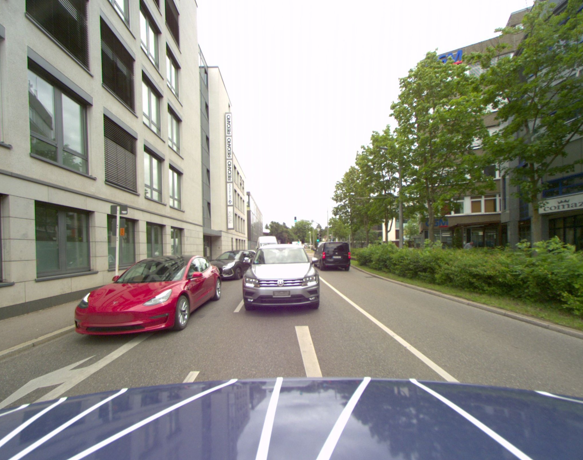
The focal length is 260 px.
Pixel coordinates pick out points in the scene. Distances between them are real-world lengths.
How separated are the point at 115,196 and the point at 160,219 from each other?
3606 mm

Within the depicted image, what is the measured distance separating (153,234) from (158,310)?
9548 millimetres

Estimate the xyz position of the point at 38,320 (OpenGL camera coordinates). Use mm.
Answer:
(-6012, -2151, -5734)

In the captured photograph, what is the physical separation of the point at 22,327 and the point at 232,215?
81.9 feet

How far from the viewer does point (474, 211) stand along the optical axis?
2743 cm

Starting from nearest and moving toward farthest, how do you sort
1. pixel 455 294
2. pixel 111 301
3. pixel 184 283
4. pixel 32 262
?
pixel 111 301
pixel 184 283
pixel 32 262
pixel 455 294

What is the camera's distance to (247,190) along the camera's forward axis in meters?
48.9

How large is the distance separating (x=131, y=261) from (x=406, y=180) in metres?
21.6

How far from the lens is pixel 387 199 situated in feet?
81.7

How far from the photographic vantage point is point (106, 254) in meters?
8.82

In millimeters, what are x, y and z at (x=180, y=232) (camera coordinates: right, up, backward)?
(-7165, -204, -16272)

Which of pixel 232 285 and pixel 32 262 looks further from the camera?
pixel 232 285

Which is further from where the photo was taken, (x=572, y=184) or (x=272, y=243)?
(x=272, y=243)

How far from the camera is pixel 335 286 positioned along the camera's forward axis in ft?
35.5

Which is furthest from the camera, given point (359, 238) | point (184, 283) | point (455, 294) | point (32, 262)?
point (359, 238)

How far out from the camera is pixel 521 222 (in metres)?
20.9

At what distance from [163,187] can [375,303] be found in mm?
12030

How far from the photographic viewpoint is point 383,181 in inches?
1035

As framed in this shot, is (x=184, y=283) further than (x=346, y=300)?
No

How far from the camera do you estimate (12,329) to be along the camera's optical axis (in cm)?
512

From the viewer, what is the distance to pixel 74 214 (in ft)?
25.2

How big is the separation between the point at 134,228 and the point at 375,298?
10.1m

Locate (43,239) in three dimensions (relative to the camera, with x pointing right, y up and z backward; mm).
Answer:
(-6651, -255, -6647)
